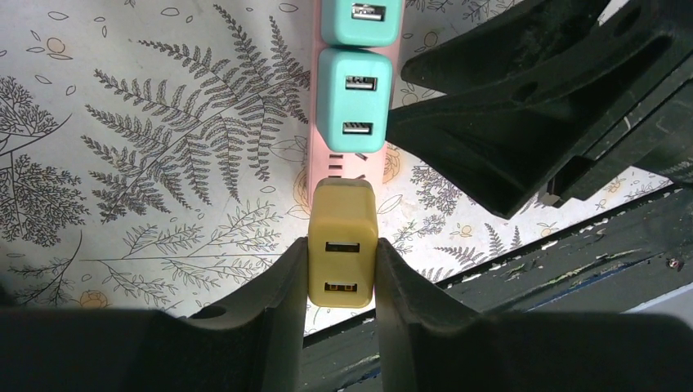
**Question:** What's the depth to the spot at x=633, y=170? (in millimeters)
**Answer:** Approx. 276 mm

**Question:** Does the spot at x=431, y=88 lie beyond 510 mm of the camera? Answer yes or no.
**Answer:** No

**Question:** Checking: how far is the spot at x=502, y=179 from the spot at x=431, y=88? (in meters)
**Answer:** Approx. 0.075 m

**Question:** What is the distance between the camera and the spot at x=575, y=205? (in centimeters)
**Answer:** Approx. 28.0 cm

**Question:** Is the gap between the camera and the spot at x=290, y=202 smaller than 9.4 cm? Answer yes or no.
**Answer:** No

